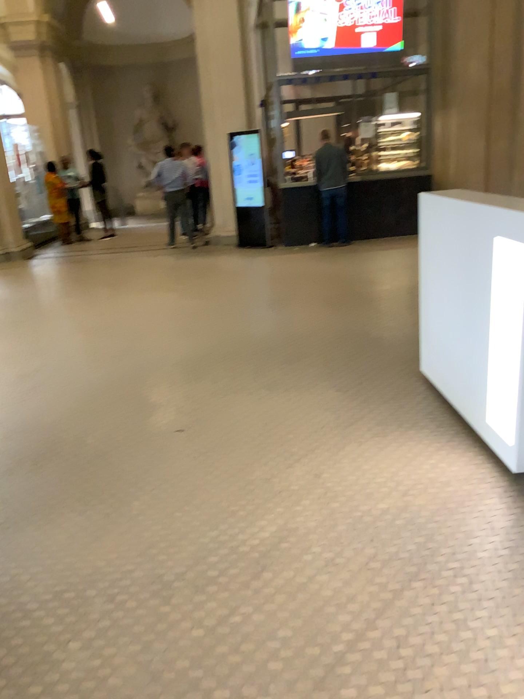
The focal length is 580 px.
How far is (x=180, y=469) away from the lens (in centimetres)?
288

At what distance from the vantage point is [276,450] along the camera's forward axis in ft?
9.85

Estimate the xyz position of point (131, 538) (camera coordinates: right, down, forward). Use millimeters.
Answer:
(-540, 779, 2373)

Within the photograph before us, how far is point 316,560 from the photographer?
217 cm

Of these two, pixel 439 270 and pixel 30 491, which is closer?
pixel 30 491

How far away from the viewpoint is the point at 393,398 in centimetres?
351

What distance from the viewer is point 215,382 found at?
13.1ft

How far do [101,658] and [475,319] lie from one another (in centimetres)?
202

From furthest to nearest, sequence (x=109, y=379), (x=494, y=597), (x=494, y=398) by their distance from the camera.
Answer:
(x=109, y=379) > (x=494, y=398) > (x=494, y=597)

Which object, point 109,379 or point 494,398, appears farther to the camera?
point 109,379

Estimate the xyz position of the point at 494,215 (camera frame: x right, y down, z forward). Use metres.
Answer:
(0.94, -0.54, 2.37)

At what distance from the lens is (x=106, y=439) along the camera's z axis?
10.7 ft

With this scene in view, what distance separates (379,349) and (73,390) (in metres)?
2.25

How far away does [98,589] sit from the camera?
2098 mm

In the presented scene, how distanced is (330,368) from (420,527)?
1.87 m

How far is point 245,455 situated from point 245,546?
728 mm

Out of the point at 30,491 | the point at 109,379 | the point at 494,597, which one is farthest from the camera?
the point at 109,379

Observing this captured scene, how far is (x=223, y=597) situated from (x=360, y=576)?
0.49 m

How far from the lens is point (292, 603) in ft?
6.44

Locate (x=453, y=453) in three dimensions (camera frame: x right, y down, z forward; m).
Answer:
(0.93, 0.52, 2.83)

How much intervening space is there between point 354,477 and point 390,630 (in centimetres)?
91

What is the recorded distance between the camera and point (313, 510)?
247 centimetres
